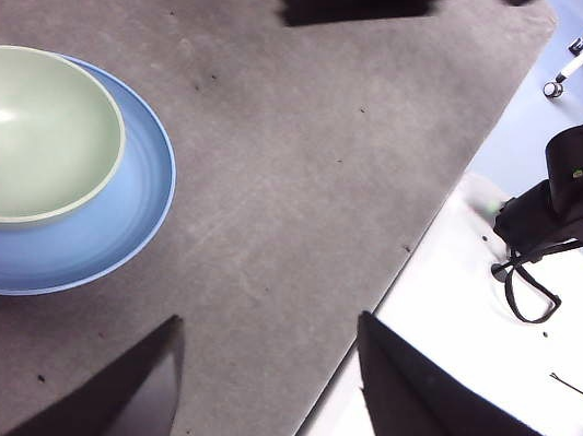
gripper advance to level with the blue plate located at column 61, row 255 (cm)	17
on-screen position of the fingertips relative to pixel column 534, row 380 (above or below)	above
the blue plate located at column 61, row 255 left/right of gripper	left
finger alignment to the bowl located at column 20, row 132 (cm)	17 to the left / 0 up
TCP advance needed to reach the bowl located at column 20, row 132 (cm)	23
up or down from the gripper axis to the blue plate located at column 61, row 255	down
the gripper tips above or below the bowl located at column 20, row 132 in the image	below
